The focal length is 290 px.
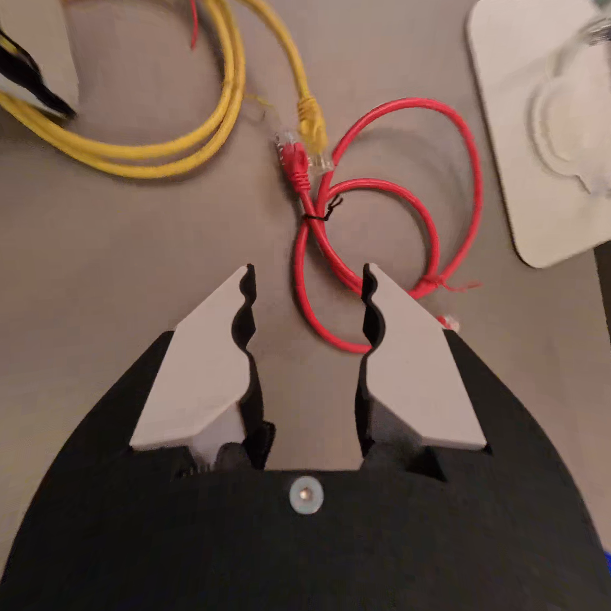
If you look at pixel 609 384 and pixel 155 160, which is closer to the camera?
pixel 155 160

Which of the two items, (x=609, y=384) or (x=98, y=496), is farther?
(x=609, y=384)

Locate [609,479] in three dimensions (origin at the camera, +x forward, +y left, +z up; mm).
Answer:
(307, -321, -181)

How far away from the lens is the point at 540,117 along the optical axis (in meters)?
0.240

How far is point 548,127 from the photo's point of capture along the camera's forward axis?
24.0 centimetres

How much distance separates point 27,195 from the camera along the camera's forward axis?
14.9cm

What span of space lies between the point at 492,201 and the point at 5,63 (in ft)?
1.010

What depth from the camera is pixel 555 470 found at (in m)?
0.058

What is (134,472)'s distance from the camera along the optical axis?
5.8 cm

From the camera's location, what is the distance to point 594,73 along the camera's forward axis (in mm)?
259

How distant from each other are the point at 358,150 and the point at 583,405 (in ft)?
1.080

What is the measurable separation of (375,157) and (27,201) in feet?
0.686

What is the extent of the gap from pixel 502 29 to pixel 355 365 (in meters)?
0.302

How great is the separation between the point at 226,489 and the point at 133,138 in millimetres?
186

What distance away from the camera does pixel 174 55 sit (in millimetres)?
165

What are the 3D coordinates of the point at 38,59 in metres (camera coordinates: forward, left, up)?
(0.115, 0.108, 0.100)

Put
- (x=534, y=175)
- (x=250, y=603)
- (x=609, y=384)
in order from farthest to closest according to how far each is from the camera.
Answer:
1. (x=609, y=384)
2. (x=534, y=175)
3. (x=250, y=603)

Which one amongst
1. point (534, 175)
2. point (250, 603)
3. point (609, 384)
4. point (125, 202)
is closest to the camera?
point (250, 603)

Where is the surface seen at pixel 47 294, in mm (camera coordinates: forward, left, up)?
(154, 135, 7)

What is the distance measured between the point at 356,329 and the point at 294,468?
10.3 cm

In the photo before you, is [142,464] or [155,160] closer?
[142,464]

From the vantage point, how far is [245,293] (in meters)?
0.117

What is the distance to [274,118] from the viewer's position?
0.184 metres
